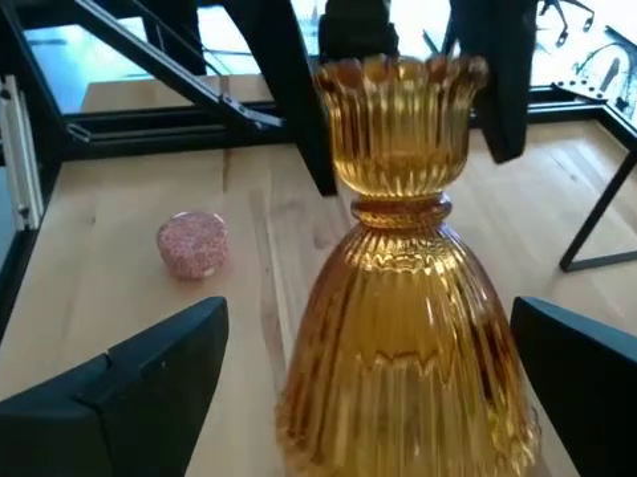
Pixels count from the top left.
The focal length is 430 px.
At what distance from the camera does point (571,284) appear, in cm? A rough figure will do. The depth is 41 centimeters.
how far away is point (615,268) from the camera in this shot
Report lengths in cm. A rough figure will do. Depth: 42 centimeters.
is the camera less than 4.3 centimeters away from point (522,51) no
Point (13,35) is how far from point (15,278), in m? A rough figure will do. Roughly 0.23 meters in a straight line.
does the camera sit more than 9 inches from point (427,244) no
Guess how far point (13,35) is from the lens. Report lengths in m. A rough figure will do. I'd estimate 0.42 meters.
